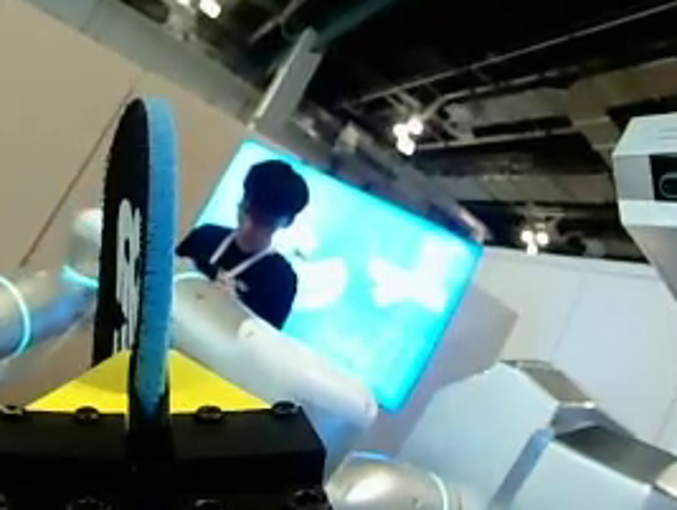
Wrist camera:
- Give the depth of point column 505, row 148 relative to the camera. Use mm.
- ~7364 millimetres
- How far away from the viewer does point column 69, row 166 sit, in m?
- ~1.999 metres
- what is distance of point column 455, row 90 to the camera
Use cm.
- ~676.3 centimetres
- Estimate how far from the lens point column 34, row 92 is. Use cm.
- ~193.2 centimetres
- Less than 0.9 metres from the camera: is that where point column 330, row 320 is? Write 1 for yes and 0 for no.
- 0
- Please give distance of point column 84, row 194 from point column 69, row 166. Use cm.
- ~13.8 centimetres
